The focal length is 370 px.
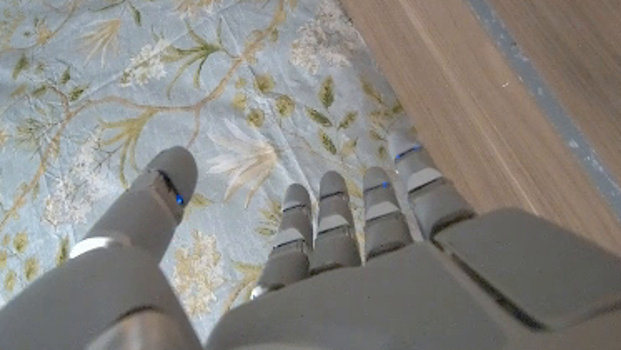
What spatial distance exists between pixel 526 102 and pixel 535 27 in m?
0.057

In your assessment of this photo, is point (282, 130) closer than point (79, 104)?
Yes

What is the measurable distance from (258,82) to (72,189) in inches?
12.66

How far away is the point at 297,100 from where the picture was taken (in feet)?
1.762

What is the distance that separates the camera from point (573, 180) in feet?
0.910

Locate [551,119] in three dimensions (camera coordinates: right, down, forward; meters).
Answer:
(0.161, -0.035, 0.268)

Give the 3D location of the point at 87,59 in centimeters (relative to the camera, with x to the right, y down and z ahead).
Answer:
(-39.9, -18.9, 62.2)

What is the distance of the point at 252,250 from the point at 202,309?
0.089 m

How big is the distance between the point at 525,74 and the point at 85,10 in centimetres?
73.6

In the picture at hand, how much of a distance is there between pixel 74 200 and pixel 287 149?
0.330 meters

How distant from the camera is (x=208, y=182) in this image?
19.71 inches

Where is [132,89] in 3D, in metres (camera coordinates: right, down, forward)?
(-0.293, -0.128, 0.577)

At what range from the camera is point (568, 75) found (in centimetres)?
23.6

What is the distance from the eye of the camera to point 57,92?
60.8 centimetres

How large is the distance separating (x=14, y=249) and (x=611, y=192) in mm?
713

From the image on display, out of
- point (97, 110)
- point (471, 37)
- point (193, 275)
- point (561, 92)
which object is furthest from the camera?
point (97, 110)

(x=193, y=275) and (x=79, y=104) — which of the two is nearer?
(x=193, y=275)

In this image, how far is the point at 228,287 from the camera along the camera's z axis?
45.3cm

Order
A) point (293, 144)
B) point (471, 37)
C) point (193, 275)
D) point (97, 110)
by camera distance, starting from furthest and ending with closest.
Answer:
1. point (97, 110)
2. point (293, 144)
3. point (193, 275)
4. point (471, 37)

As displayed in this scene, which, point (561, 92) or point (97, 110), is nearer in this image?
point (561, 92)

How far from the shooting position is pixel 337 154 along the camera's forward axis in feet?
1.673

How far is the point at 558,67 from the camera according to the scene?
241 millimetres

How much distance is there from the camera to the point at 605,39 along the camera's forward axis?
0.203 meters
